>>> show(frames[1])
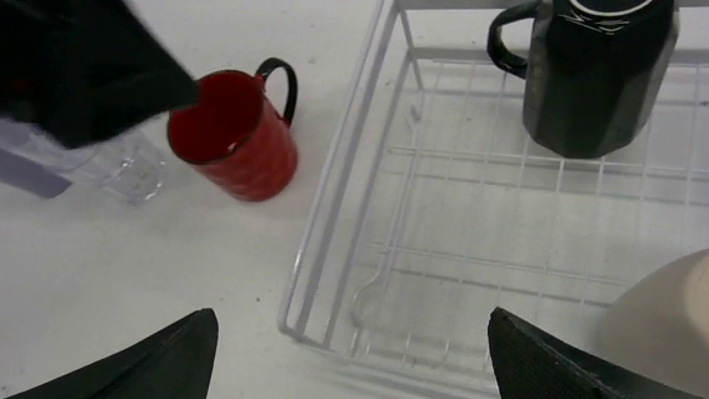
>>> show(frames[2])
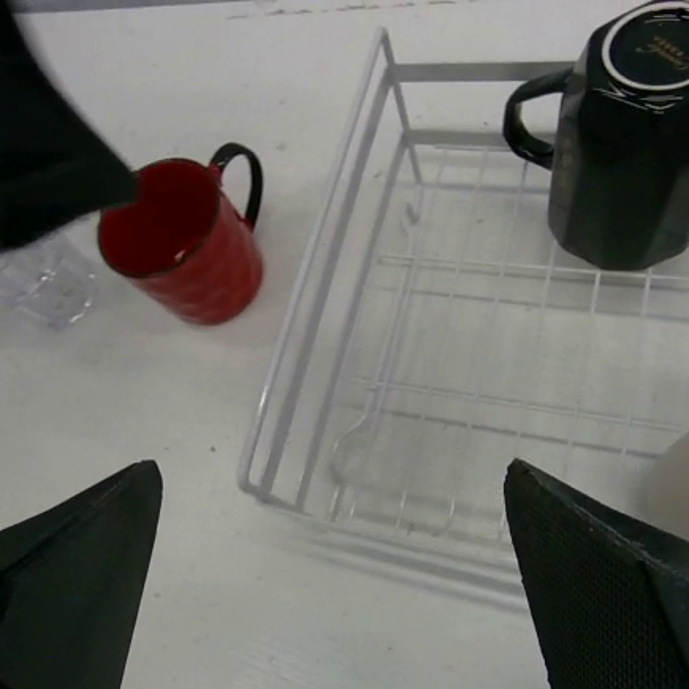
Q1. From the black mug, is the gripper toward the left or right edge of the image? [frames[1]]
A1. Left.

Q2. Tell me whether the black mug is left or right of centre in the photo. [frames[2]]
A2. Right.

